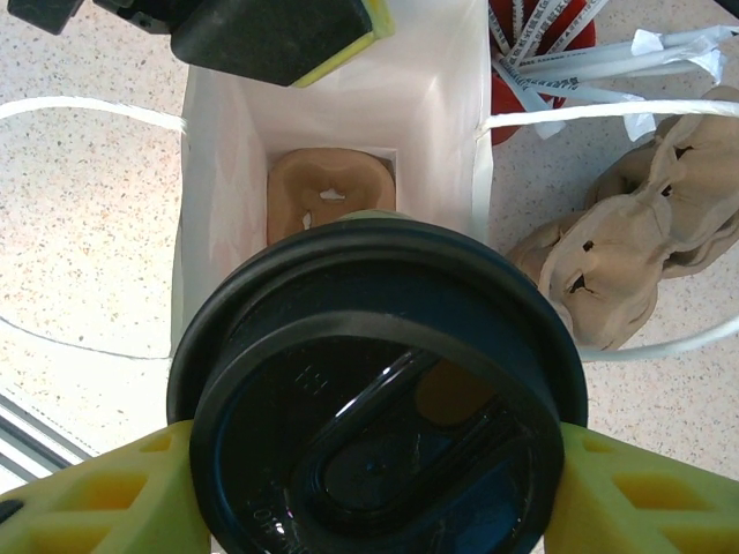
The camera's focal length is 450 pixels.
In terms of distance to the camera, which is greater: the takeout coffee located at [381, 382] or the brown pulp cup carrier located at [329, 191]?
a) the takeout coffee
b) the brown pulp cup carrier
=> b
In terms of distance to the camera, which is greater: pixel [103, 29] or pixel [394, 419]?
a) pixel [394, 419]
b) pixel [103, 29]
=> b
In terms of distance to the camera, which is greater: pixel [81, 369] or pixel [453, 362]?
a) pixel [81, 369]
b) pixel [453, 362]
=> a
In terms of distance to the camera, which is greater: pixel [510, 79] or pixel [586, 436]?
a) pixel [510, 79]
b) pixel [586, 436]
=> a
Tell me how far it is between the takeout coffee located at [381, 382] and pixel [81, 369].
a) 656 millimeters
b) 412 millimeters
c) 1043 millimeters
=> b
